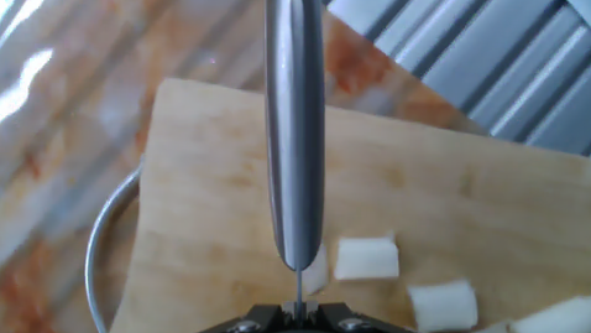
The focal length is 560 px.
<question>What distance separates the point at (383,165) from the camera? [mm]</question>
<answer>354 millimeters</answer>
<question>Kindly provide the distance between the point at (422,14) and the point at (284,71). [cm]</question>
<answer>25.6 centimeters</answer>
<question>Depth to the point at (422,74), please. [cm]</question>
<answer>37.4 centimeters</answer>
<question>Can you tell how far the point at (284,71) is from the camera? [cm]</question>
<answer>14.8 centimeters</answer>
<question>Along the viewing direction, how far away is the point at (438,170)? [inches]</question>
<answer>13.9 inches</answer>
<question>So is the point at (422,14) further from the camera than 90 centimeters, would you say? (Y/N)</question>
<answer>N</answer>
